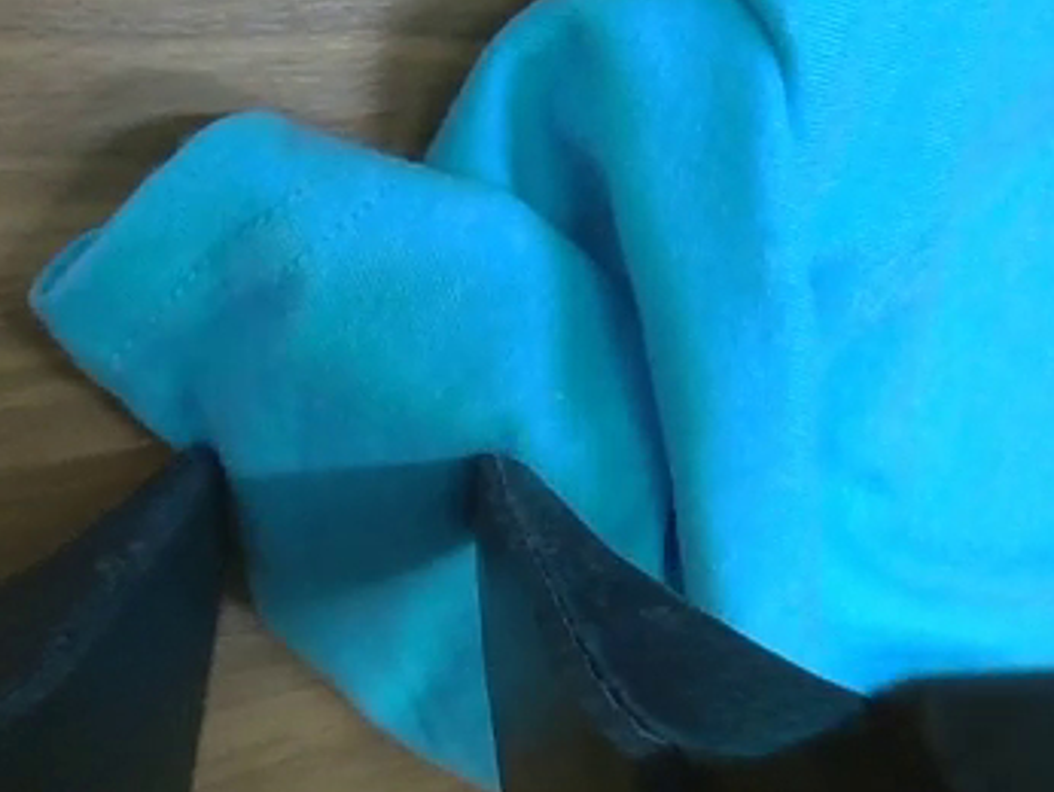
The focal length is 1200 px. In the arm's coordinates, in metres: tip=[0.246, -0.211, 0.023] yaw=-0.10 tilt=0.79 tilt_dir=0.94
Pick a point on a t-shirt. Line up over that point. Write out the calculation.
T-shirt: at (327, 324)
Going straight down, the gripper lands at: (345, 485)
Error right in the picture ≈ -0.007 m
Error up in the picture ≈ 0.023 m
Picture right, in the arm's axes = (cos(yaw), sin(yaw)) = (cos(-0.10), sin(-0.10)) = (0.995, -0.100)
Picture up, in the arm's axes = (-sin(yaw), cos(yaw)) = (0.100, 0.995)
Move = error right × picture right + error up × picture up = -0.007 × (0.995, -0.100) + 0.023 × (0.100, 0.995) = (-0.005, 0.024) m
New position = tip + move = (0.246, -0.211) + (-0.005, 0.024) = (0.241, -0.187) m
Length of the move = √((-0.005)² + 0.024²) = 0.025 m
Lined up before the move (within 0.02 m)? 0.025 ≥ 0.02, so no
